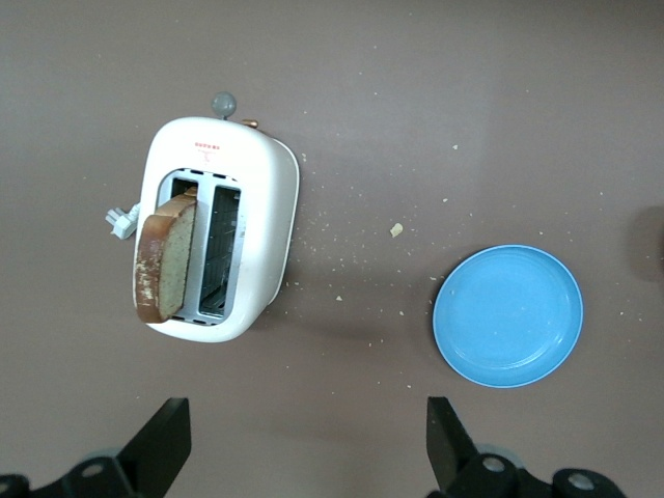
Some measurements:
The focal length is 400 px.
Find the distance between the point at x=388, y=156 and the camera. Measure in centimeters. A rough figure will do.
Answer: It's roughly 52 cm from the lens.
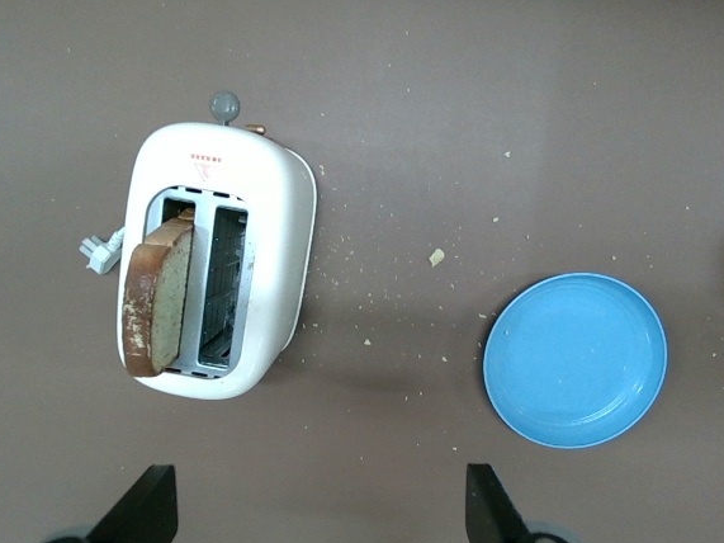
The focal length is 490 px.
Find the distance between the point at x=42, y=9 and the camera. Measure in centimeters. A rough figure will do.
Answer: It's roughly 51 cm from the lens.
